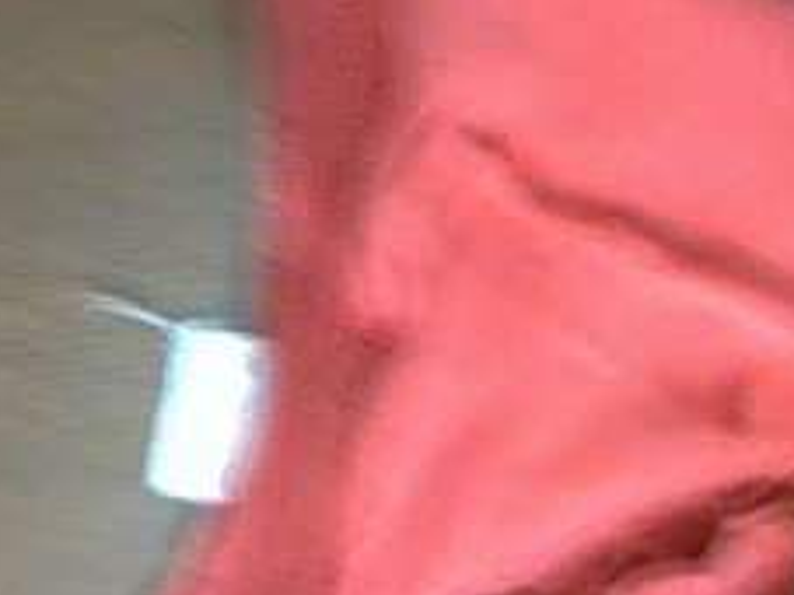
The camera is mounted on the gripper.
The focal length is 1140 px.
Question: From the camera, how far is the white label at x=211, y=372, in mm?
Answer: 187 mm

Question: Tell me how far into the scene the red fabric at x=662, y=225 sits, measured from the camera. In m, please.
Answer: 0.19 m

